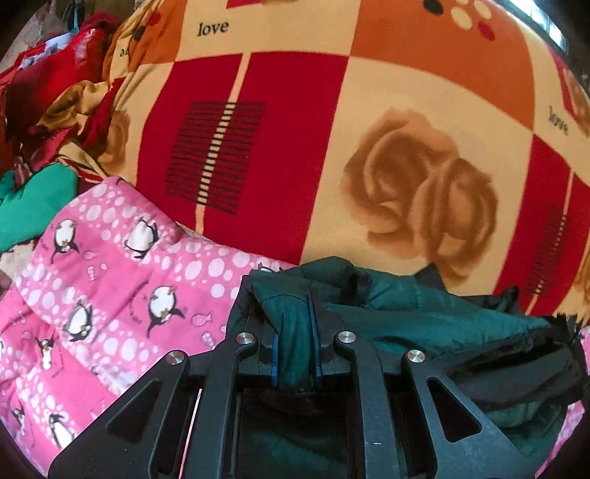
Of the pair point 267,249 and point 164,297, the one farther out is point 267,249.
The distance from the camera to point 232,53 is 21.9 centimeters.
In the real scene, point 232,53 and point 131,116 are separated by 19.0 centimeters, point to point.
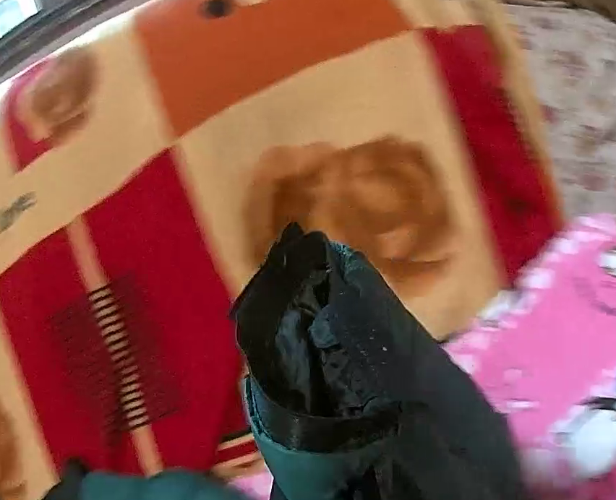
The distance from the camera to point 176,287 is 38.6 centimeters.
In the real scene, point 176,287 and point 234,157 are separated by 12.9 centimeters, point to point.
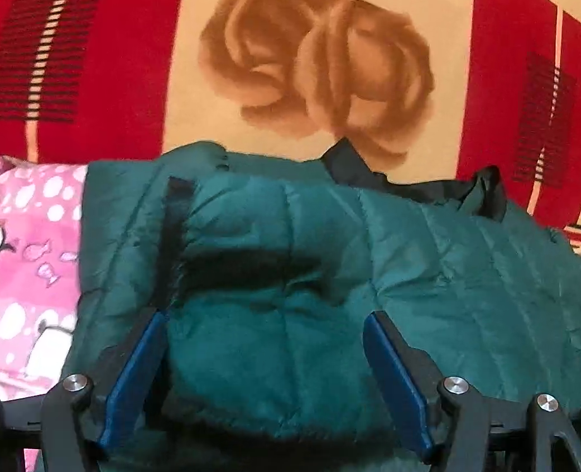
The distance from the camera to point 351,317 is 14.9 centimeters.
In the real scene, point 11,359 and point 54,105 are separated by 22.2 centimeters, point to point.
